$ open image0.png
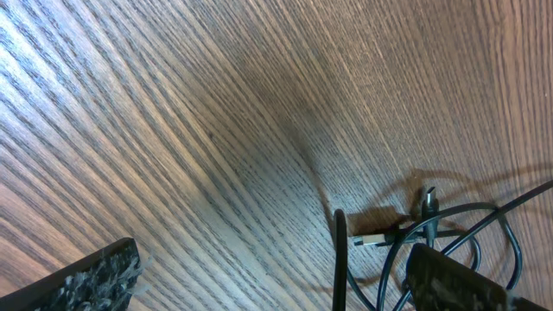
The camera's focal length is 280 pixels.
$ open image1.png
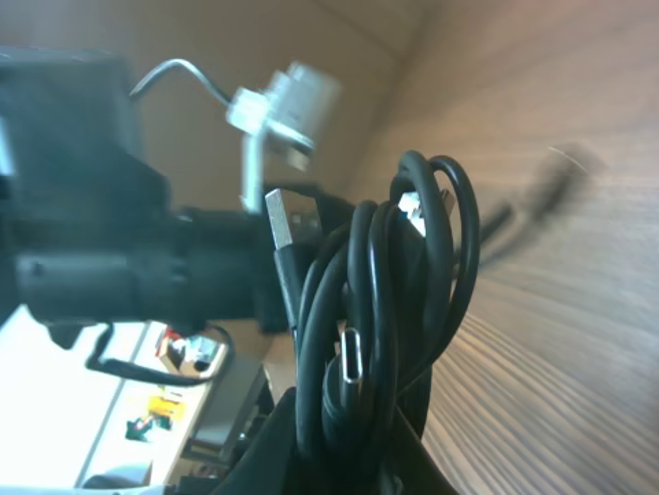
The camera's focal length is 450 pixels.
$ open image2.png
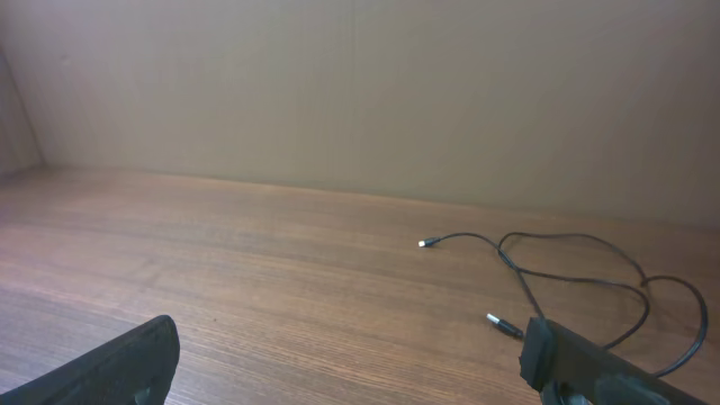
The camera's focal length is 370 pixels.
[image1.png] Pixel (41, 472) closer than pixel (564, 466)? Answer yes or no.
No

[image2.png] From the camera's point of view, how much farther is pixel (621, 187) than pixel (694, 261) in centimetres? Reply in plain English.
Looks like 9.6 cm.

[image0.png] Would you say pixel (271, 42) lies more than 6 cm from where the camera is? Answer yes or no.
Yes

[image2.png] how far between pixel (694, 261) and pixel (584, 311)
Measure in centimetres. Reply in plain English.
20.2 cm or so.

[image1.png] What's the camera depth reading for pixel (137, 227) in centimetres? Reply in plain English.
Close to 20.2 cm.

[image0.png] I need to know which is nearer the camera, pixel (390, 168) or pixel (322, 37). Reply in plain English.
Pixel (322, 37) is closer.

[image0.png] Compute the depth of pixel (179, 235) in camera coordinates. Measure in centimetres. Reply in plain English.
Roughly 13.2 cm from the viewpoint.

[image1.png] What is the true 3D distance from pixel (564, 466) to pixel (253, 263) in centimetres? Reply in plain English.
Estimated: 21.6 cm.

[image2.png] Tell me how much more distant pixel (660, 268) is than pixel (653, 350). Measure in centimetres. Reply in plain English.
My estimate is 11.3 cm.

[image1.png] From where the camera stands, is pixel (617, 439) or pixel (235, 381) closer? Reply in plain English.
Closer: pixel (617, 439)

